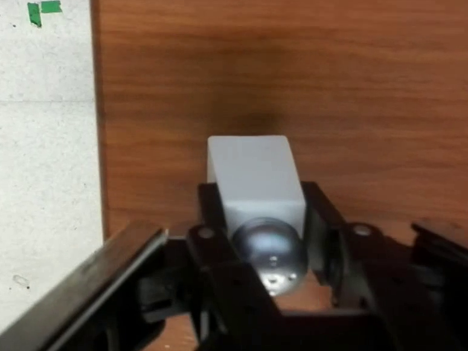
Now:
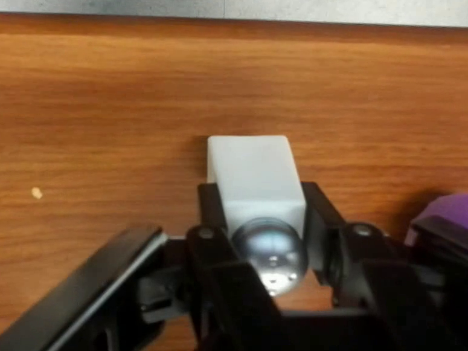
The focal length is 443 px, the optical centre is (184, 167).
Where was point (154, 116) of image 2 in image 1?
out of view
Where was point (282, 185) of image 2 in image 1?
moved
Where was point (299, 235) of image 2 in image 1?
on the gripper
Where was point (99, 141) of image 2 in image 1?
out of view
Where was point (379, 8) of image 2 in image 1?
out of view
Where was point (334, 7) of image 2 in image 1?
out of view
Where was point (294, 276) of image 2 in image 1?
moved
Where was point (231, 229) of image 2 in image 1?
on the gripper
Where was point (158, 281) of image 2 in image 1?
on the gripper
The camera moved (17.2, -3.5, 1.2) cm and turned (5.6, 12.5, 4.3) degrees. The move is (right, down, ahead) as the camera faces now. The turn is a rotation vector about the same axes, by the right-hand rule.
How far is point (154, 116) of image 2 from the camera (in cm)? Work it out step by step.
Same point in image 1: out of view, so can't triangulate
Estimated depth ~ 20.4 cm
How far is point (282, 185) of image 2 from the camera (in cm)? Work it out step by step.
Same point in image 1: it moved, so can't triangulate
Estimated depth ~ 15.7 cm
